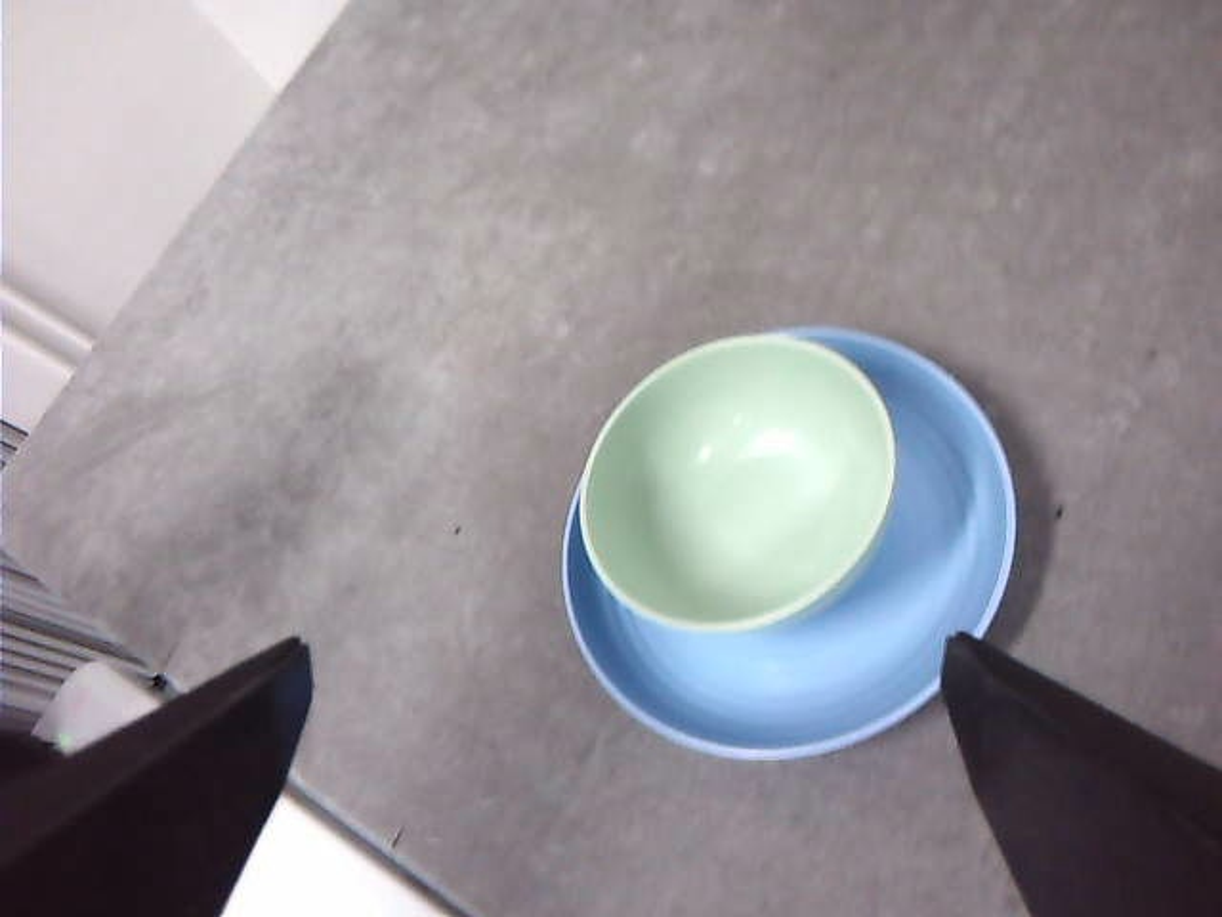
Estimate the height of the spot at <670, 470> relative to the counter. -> about 2.3 centimeters
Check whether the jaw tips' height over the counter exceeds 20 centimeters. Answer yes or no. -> yes
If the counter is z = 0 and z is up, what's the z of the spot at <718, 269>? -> about 0.0 centimeters
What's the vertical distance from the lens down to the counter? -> about 35.8 centimeters
